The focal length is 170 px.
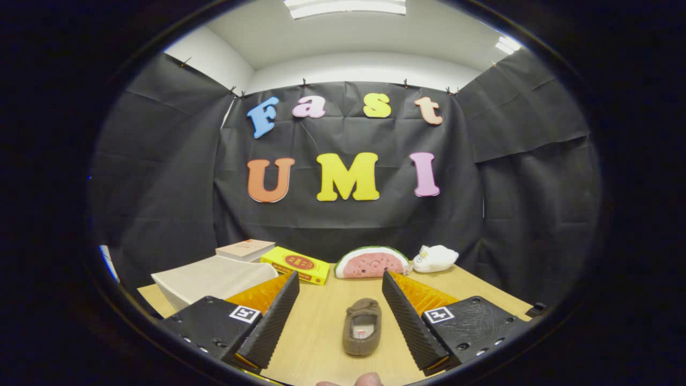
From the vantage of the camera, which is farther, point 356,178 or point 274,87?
point 274,87

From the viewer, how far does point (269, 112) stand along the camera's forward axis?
1.035 m

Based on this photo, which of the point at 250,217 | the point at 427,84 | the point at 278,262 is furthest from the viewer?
the point at 427,84

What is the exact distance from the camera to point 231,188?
946 millimetres

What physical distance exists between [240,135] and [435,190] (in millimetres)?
1395

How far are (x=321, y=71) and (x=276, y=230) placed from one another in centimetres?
151.6

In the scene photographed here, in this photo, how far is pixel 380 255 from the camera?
24.43 inches

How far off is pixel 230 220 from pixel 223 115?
0.944 meters

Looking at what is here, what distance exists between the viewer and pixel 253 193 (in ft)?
3.196

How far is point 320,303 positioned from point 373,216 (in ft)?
2.073

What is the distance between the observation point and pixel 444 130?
977mm

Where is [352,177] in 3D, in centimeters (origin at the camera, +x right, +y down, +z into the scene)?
(2.5, -12.2, 98.7)

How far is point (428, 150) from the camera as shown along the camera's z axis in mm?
982

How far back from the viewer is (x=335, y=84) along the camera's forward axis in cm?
104.2

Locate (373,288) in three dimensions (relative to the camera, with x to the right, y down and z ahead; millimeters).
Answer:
(92, 382, 529)

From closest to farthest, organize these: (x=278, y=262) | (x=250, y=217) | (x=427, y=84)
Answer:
(x=278, y=262) < (x=250, y=217) < (x=427, y=84)

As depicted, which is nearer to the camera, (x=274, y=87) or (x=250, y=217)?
(x=250, y=217)

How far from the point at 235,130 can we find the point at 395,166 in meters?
1.182

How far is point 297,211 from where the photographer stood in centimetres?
96.4

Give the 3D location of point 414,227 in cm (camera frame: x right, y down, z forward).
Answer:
(39.1, 21.1, 95.0)

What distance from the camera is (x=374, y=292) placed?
49.4cm

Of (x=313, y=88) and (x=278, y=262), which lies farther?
(x=313, y=88)

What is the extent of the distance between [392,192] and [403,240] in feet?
1.085
